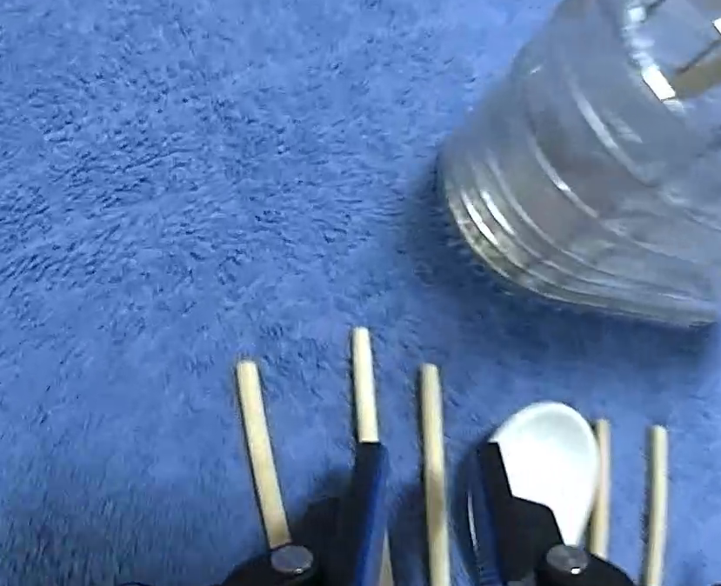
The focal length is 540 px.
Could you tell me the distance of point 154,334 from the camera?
0.462 feet

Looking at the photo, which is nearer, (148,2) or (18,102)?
(18,102)

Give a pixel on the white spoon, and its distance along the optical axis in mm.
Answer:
(548, 472), 149 mm

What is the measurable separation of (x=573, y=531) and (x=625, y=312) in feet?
0.26

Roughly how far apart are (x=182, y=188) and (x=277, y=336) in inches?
2.14

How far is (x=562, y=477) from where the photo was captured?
5.88 inches

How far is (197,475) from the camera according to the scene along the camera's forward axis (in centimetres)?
13.3

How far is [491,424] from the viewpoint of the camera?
0.522 feet

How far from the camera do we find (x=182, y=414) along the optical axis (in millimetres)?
137

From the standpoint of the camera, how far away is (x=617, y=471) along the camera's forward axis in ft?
0.54

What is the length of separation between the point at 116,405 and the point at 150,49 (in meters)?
0.12

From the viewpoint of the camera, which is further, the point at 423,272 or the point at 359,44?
the point at 359,44

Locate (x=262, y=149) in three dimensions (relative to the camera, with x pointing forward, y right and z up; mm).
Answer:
(166, -32, 46)

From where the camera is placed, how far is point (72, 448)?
126 millimetres

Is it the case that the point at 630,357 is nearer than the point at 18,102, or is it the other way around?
the point at 18,102

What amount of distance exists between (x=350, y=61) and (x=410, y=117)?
0.03 meters

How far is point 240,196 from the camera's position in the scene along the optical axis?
0.16 metres

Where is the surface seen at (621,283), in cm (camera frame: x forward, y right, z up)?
(14.7, 7.8, 0.3)
